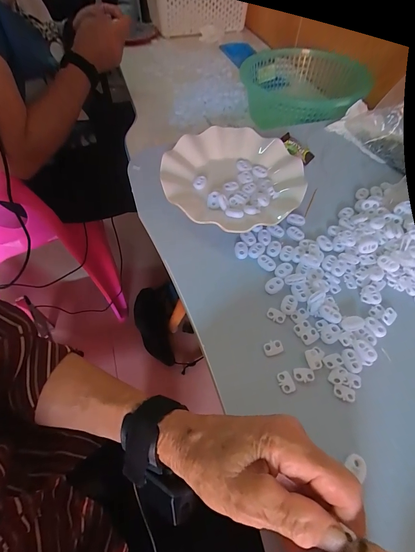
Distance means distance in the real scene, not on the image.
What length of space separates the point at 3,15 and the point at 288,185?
0.651 metres

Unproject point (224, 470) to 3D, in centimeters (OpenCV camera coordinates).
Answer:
(1.0, 11.6, 17.1)

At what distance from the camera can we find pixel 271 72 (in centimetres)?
58.0

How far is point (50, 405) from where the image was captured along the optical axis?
0.241 m

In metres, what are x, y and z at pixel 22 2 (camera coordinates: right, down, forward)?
(-0.464, -0.687, 0.723)

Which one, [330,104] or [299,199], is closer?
[299,199]

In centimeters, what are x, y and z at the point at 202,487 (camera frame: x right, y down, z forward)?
(-0.3, 13.0, 17.7)

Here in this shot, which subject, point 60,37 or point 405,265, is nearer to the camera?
point 405,265

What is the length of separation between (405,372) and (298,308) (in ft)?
0.353

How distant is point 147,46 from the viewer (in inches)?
31.07

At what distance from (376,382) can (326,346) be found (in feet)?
0.162

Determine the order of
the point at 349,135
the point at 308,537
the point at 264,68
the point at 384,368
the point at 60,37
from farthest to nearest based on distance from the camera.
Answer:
the point at 60,37, the point at 264,68, the point at 349,135, the point at 384,368, the point at 308,537

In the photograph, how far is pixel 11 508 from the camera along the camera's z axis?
0.701 feet

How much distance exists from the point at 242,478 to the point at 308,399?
0.104 meters

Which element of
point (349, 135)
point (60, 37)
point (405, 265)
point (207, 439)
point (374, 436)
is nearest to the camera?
point (207, 439)

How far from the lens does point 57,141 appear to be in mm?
662

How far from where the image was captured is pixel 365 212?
35.6 cm

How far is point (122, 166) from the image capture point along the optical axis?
2.262 ft

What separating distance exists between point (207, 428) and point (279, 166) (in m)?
0.328

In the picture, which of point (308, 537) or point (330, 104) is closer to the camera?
point (308, 537)

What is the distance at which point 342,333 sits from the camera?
0.907 ft

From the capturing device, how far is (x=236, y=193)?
0.362 meters

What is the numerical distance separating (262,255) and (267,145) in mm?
177
